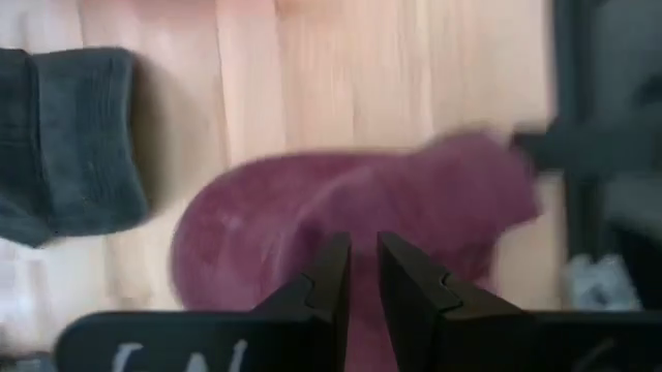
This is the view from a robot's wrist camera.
If the dark grey cap at 67,155 were moved to exactly where the loose maroon cap at 341,208 is, would it look bigger in the photo?
=> yes
If the dark grey cap at 67,155 were spun around to face directly toward the loose maroon cap at 341,208, which side of the picture would it be facing, left or right?
=> right
Shifting my gaze from the dark grey cap at 67,155 to the loose maroon cap at 341,208 in this shot, do my eyes move left or right?
=> right
Starting at the camera, which would the arm touch after the shorter straight move, the dark grey cap at 67,155 or the loose maroon cap at 341,208?
=> the loose maroon cap
